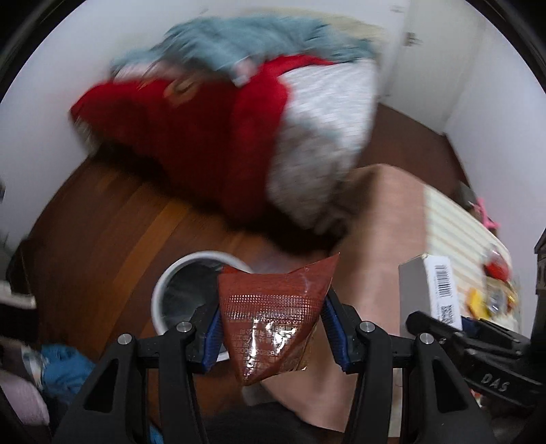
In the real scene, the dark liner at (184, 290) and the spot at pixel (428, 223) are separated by sixty-one centimetres, point to point.
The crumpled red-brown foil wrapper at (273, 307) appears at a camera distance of nine centimetres.
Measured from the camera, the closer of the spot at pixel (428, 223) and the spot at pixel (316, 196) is the spot at pixel (428, 223).
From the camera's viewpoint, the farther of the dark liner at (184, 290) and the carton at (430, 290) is the dark liner.
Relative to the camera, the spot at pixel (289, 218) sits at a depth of eighty-eight centimetres.
